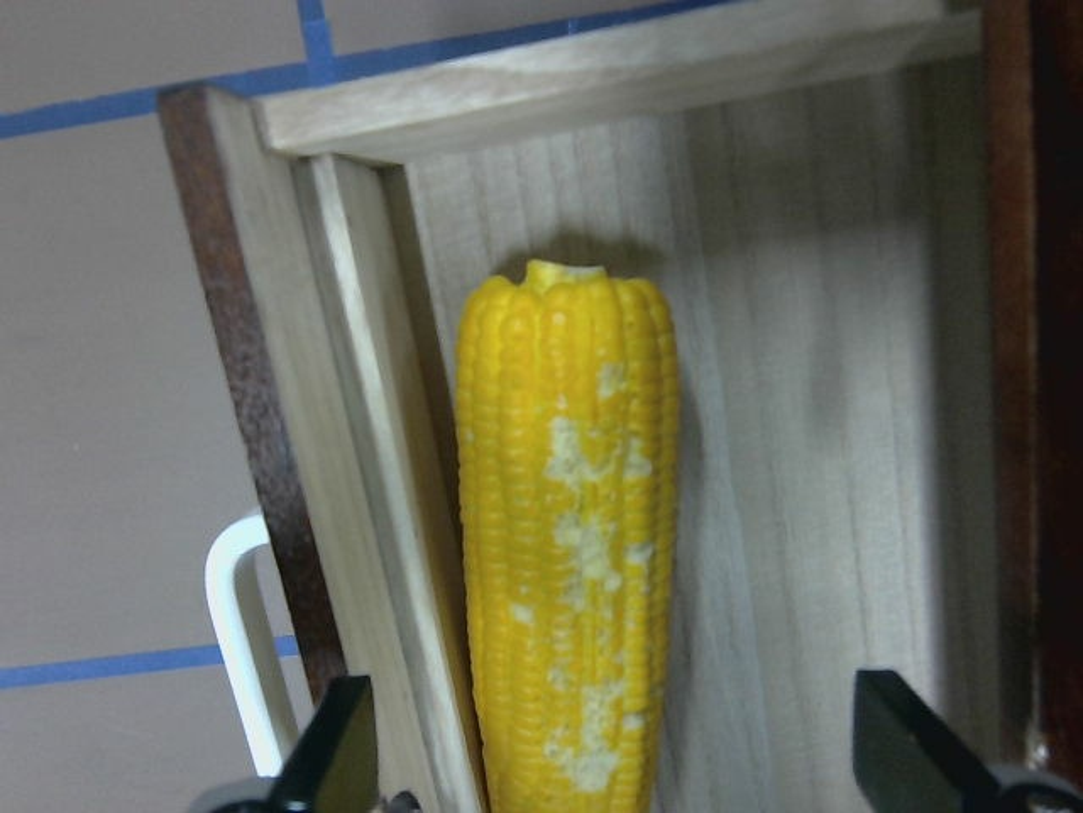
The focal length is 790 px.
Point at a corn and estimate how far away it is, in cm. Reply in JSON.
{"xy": [567, 558], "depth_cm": 19.7}
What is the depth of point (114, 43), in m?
0.32
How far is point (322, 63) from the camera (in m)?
0.32
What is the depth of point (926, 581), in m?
0.25
